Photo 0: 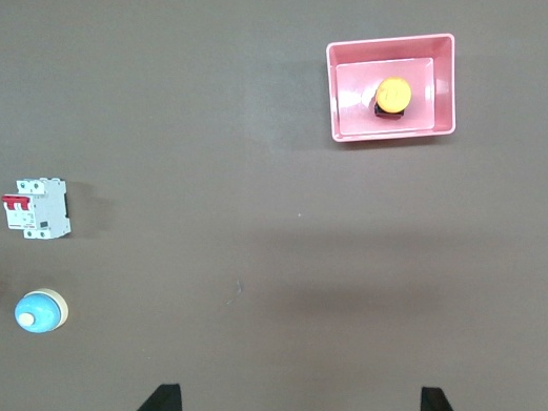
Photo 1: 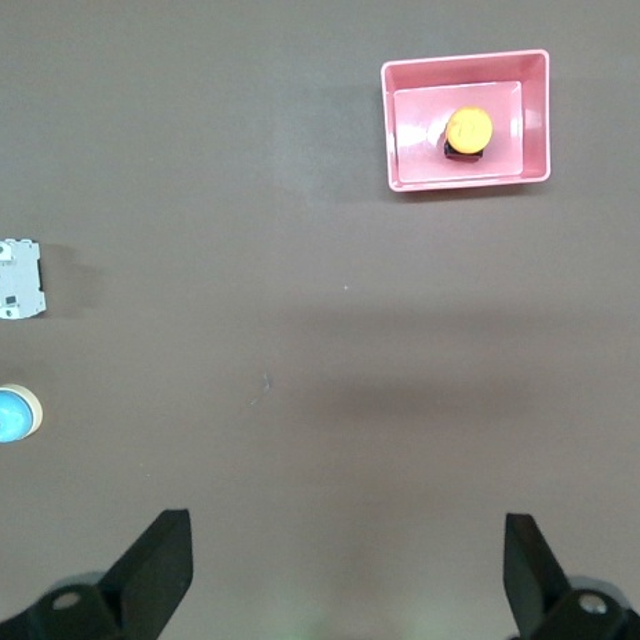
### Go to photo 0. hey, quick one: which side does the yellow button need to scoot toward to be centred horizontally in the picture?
left

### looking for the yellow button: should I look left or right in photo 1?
right

